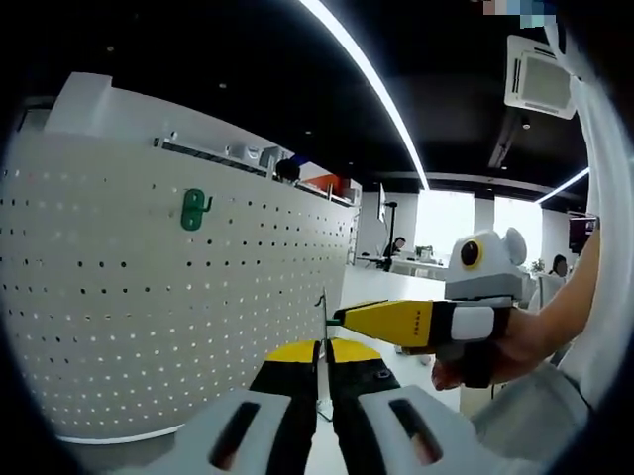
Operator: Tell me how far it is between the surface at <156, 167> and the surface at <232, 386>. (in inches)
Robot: Approximately 12.5 inches.
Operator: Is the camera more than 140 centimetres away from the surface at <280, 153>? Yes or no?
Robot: Yes.
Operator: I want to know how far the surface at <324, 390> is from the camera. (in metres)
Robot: Approximately 0.340 metres.
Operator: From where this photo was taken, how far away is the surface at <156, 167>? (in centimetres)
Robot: Approximately 15.0 centimetres.
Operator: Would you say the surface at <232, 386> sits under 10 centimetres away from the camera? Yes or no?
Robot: No.
